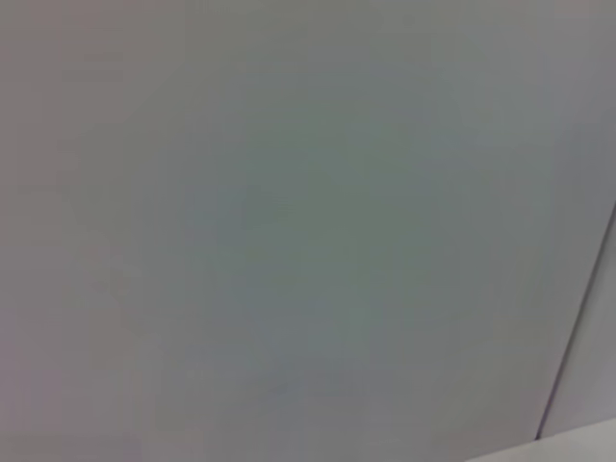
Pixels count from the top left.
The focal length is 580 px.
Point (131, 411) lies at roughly 26.8 centimetres from the camera.
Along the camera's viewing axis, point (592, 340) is 42.0 centimetres out.
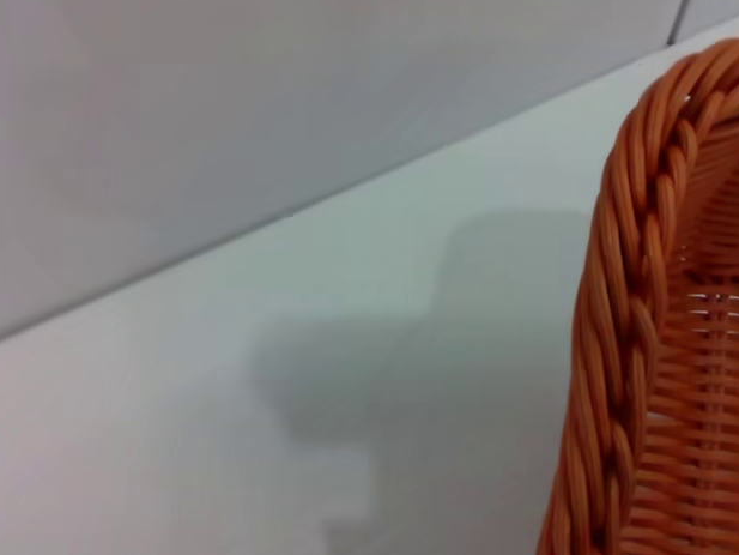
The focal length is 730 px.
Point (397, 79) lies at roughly 29.4 centimetres from the camera.
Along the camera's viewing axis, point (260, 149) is 29.2 centimetres out.
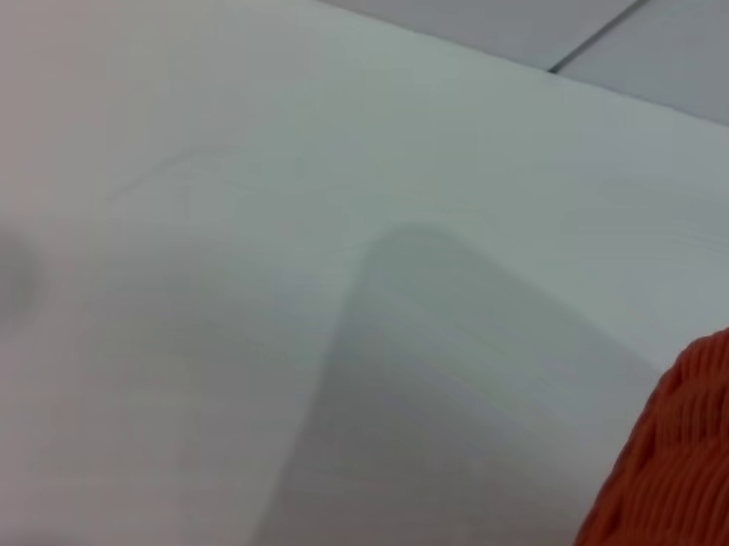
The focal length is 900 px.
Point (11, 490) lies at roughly 21.7 centimetres from the camera.
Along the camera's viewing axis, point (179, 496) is 23.9 centimetres out.
